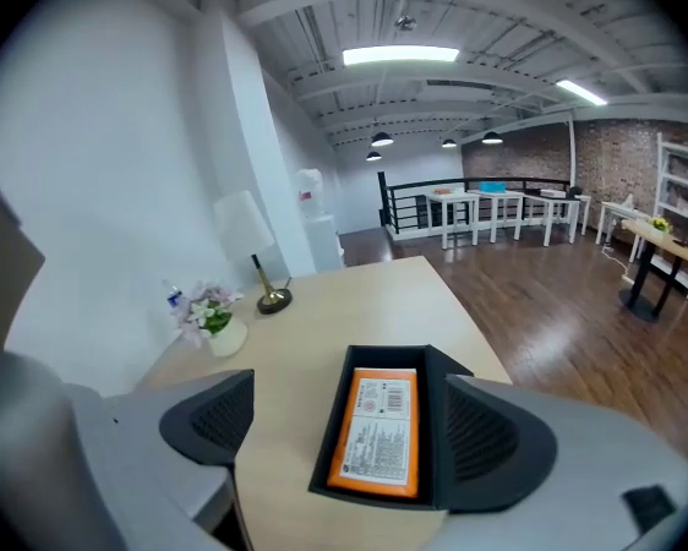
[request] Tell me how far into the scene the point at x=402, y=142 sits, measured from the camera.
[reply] ~4.749 metres
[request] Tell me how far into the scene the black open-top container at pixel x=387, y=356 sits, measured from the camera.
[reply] ~0.265 metres
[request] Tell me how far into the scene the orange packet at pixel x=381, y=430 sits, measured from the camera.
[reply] ~0.163 metres
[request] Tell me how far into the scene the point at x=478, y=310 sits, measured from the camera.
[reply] ~1.345 metres
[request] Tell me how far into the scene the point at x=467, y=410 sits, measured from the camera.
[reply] ~0.052 metres
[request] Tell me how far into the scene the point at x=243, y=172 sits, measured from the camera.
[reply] ~0.910 metres
